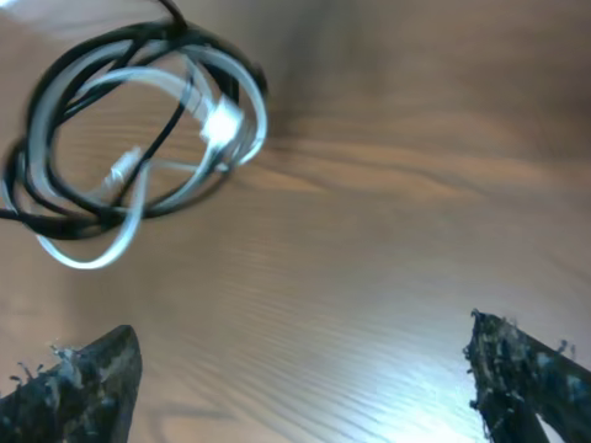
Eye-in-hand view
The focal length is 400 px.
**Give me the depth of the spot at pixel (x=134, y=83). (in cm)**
roughly 45.5 cm

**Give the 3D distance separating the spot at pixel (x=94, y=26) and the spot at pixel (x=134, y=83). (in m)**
roughly 0.158 m

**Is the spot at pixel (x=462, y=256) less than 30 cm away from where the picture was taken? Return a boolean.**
true

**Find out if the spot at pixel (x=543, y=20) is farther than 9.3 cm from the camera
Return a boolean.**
true

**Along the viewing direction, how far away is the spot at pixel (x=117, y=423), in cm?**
roughly 8.8 cm

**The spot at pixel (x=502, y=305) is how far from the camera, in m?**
roughly 0.211 m

